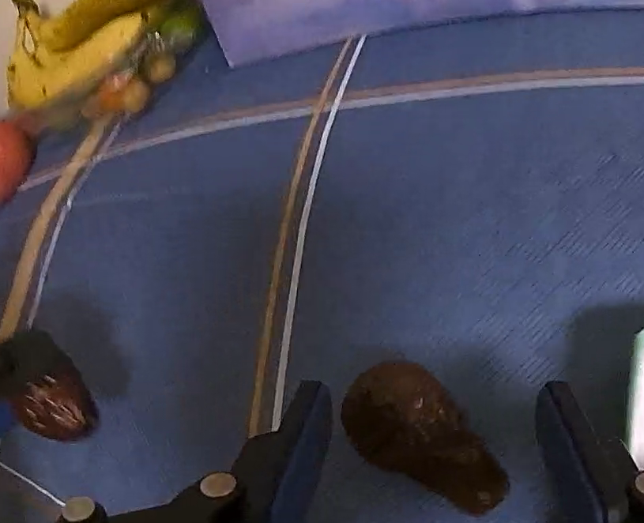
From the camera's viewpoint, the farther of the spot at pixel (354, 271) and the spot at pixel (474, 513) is the spot at pixel (354, 271).
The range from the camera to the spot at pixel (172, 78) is 14.1 inches.
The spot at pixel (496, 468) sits 4.9 inches from the camera.
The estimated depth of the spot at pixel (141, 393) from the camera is 8.1 inches.
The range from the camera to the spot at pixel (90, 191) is 12.5 inches.
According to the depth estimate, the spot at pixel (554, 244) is 6.3 inches from the camera.
